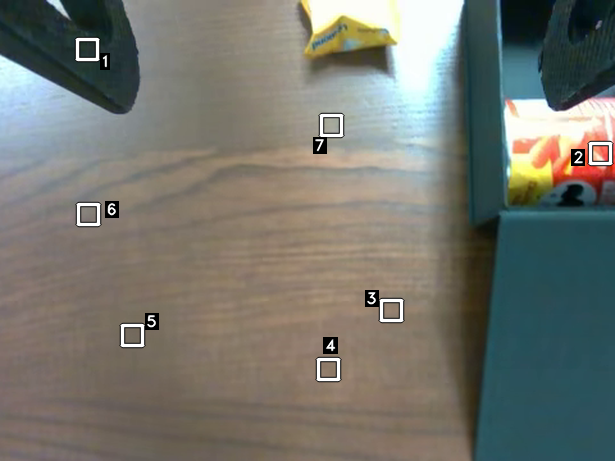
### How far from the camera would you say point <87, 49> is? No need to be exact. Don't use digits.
eighty-one millimetres

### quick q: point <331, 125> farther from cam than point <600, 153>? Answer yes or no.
yes

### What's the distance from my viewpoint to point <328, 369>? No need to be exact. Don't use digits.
two hundred ninety-seven millimetres

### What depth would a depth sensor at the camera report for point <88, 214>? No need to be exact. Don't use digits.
three hundred forty-seven millimetres

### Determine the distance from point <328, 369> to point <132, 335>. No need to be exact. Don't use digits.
one hundred fifty-two millimetres

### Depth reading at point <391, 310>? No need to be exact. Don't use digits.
two hundred ninety-four millimetres

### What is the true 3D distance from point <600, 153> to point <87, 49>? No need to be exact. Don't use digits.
two hundred forty-three millimetres

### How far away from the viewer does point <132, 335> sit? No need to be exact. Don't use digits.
three hundred twenty-eight millimetres

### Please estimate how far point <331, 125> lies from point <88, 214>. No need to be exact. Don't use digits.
two hundred five millimetres

